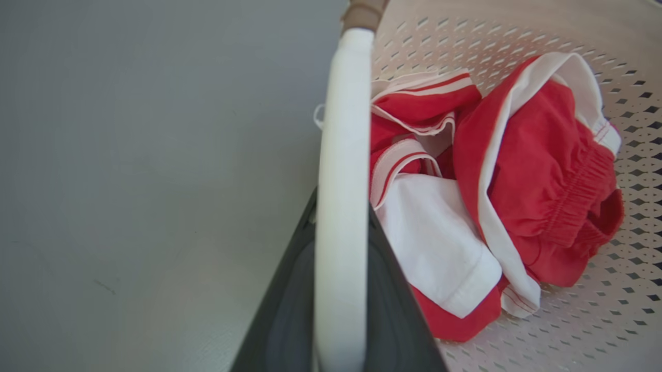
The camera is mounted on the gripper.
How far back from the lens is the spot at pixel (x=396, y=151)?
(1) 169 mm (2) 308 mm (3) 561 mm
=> 1
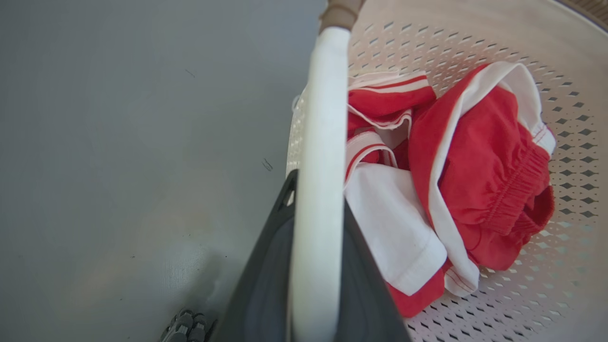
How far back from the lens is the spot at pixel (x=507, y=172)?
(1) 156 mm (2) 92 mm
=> 1
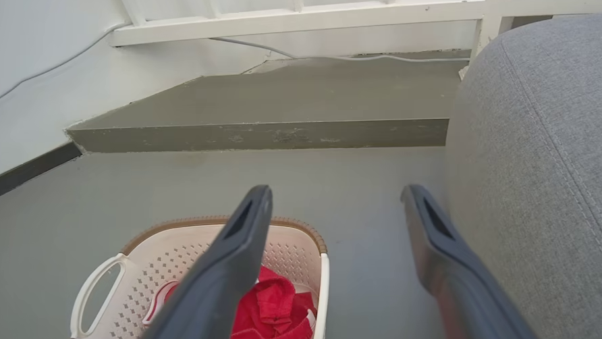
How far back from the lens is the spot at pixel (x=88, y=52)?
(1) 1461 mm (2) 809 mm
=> 2
